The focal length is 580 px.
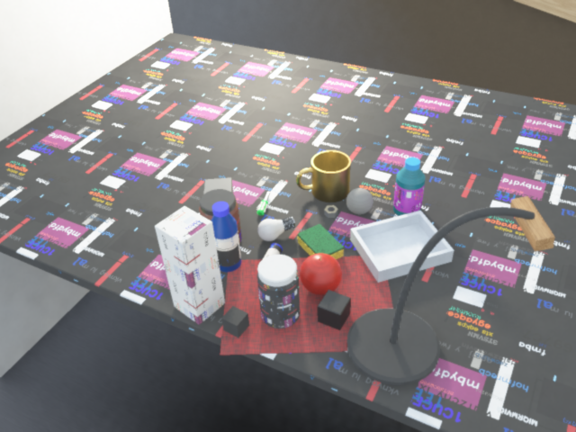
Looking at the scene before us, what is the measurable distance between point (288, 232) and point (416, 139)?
1.541ft

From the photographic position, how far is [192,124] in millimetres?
1592

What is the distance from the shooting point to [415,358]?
3.145ft

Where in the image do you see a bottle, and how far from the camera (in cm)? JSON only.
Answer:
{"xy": [226, 238], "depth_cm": 109.4}

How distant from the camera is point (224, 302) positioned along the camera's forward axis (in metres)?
1.09

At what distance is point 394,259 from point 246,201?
0.37 meters

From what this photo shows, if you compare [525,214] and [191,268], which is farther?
[191,268]

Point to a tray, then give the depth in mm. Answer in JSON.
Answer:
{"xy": [398, 245], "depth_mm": 1188}

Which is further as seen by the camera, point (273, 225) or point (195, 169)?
point (195, 169)

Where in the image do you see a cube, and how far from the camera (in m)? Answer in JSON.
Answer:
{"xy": [235, 321], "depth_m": 1.011}

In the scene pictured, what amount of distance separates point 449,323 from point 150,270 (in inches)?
22.80

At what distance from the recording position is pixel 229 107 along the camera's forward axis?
1.66 meters

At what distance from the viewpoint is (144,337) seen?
6.246 feet

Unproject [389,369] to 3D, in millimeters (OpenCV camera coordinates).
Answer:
(163, 247, 944)

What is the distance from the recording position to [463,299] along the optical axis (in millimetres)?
1078

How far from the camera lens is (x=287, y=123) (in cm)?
157.5

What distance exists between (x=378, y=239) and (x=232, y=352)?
39.1 cm

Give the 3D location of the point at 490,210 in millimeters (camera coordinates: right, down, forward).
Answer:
(279, -8, 813)

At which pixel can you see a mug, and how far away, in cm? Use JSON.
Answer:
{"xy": [328, 182], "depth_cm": 127.2}

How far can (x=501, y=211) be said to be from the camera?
2.669 feet

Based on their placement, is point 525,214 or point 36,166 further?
point 36,166
